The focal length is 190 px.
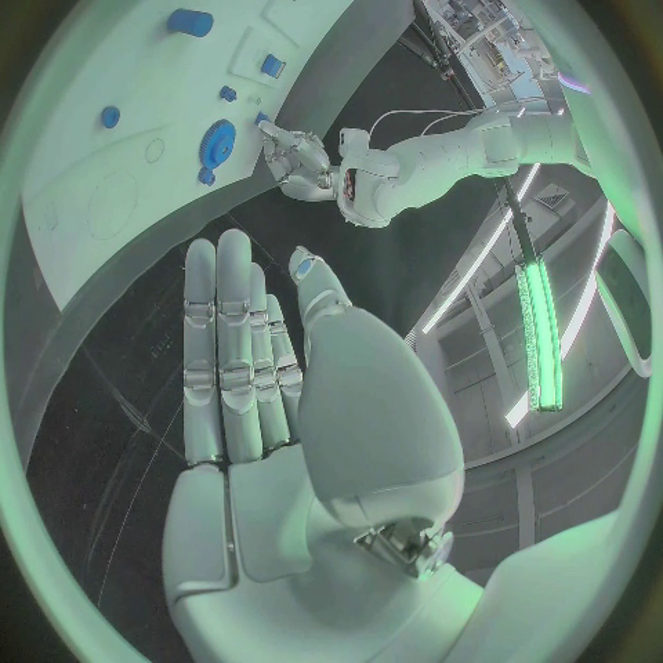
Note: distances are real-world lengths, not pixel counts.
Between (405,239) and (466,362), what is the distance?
2236 millimetres

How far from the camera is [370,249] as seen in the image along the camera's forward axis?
3.615 feet

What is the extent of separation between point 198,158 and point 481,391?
10.608ft

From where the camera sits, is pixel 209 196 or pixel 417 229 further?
pixel 417 229

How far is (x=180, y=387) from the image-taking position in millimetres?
594

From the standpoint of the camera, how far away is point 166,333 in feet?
2.01

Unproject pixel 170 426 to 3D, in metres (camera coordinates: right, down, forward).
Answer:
(-0.584, 0.287, 0.527)

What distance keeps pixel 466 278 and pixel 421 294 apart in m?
1.32

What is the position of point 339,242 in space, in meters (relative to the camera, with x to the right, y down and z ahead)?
(0.087, -0.436, 1.088)

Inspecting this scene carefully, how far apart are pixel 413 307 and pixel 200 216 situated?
4.458 ft

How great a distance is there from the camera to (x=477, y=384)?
2.16m

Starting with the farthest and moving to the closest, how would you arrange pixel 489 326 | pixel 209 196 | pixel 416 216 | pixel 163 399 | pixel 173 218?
1. pixel 489 326
2. pixel 416 216
3. pixel 163 399
4. pixel 209 196
5. pixel 173 218

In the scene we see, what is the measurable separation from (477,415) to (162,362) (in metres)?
3.31

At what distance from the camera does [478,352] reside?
2.20m

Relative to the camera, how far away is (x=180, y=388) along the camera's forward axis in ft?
1.95

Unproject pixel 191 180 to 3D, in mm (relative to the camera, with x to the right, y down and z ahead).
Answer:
(-195, -177, 197)

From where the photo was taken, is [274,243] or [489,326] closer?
[274,243]

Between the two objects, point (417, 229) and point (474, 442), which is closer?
point (417, 229)

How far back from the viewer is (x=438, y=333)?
9.344ft

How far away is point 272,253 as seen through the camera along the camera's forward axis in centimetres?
112.7

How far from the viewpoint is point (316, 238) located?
42.59 inches

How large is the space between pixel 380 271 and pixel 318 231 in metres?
0.45

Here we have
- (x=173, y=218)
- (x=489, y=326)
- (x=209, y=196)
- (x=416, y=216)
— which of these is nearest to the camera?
(x=173, y=218)
